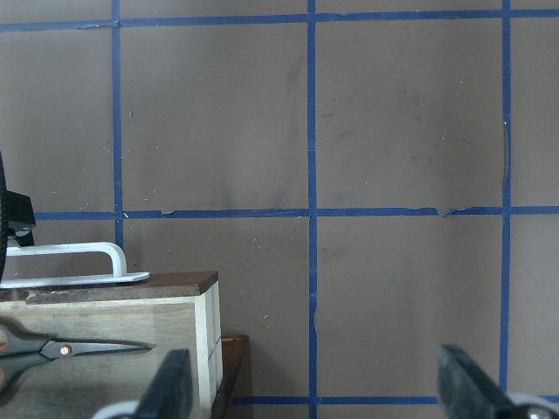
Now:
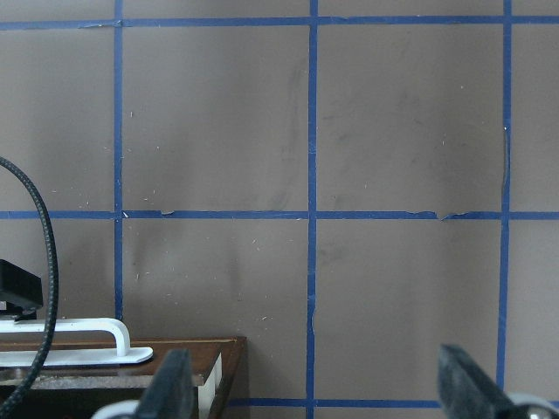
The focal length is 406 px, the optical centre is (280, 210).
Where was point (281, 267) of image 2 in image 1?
[282, 265]
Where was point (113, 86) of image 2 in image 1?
[112, 87]
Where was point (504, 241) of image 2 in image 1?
[505, 236]
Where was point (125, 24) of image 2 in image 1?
[122, 25]
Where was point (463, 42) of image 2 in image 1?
[462, 37]
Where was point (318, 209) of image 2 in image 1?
[318, 206]
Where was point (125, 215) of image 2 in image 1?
[125, 215]
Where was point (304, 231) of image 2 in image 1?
[305, 229]
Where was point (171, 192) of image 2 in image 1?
[171, 192]
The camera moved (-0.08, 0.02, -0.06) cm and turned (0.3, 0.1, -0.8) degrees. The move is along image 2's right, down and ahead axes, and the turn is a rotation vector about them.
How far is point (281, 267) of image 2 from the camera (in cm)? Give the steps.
Match in image 1: (282, 265)
Lens distortion: small
With the camera's turn undone = (282, 265) rotated by (-0.3, -0.1, 0.8) degrees = (281, 267)
Parallax in x = 281 − 281 = 0 px, too small to triangulate
Depth ≈ 51.0 cm
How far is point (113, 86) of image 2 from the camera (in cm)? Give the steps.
Match in image 1: (112, 87)
Lens distortion: small
With the camera's turn undone = (112, 87) rotated by (-0.3, -0.1, 0.8) degrees = (113, 87)
Parallax in y = 87 − 86 = 1 px, too small to triangulate
Depth ≈ 50.7 cm
